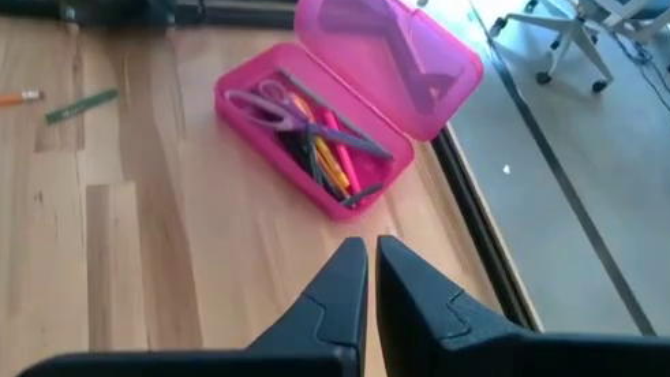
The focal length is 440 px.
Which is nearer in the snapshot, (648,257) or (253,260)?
(253,260)

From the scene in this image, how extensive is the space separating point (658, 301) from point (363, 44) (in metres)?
1.798

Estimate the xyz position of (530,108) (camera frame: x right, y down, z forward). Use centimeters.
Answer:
(89.6, -36.8, 205.5)

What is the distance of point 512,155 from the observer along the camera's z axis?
1.858 m

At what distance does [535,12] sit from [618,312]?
158.1 cm

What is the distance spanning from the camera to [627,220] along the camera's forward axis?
6.170ft

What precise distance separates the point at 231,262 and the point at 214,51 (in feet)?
0.904

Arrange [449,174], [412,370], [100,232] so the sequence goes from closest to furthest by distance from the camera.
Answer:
[412,370], [100,232], [449,174]

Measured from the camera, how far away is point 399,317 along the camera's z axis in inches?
3.02

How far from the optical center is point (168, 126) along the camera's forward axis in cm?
47.1

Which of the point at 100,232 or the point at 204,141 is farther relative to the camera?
the point at 204,141

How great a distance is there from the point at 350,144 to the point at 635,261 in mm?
1746

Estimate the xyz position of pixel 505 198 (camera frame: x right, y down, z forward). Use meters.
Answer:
(0.651, 0.039, 1.715)

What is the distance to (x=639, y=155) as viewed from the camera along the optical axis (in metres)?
2.152

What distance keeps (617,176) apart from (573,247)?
1.804ft

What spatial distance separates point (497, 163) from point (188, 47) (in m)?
1.521

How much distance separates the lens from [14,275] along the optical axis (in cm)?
35.6

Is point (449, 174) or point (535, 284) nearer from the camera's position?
point (449, 174)

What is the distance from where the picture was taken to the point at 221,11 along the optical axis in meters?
0.561

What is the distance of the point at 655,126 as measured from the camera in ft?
7.632

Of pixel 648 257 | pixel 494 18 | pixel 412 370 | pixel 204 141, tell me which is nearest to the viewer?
pixel 412 370

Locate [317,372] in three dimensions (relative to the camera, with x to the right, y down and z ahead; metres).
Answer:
(-0.001, 0.014, 0.035)

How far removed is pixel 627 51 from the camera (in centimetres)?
264.8
